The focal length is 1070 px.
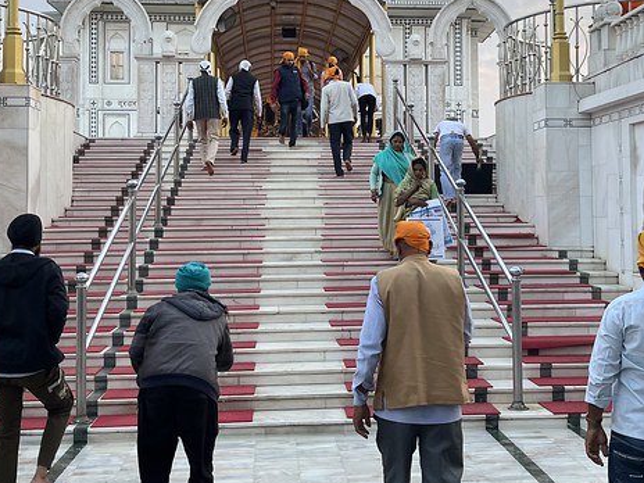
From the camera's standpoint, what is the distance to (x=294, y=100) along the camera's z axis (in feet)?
58.4

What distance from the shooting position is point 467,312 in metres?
5.38

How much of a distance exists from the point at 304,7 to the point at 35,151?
9949mm

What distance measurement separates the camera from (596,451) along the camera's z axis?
15.8 feet

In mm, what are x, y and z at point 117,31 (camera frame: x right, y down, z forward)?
(-6043, -6224, 31491)

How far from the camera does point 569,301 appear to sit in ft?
39.6

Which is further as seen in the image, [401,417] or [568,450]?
[568,450]

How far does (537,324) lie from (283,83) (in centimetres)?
769

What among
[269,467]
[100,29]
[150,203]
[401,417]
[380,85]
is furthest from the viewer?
[100,29]

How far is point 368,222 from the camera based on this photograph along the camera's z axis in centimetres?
1440

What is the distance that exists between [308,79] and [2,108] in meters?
8.53

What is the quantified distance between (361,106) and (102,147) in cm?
497

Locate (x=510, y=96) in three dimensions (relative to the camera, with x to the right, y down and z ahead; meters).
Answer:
(2.77, -2.13, 15.47)

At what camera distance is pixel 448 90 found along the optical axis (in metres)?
29.0

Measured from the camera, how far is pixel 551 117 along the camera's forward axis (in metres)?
13.9

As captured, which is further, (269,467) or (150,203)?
(150,203)

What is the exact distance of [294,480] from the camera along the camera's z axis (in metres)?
7.40

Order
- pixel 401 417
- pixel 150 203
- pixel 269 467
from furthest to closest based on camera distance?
pixel 150 203 → pixel 269 467 → pixel 401 417

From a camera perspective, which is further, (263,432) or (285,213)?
(285,213)

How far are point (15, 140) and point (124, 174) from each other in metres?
3.39

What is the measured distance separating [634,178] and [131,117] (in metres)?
20.5

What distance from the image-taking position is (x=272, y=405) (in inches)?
377

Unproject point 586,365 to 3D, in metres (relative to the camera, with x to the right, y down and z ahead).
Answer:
(2.61, 1.22, 10.53)
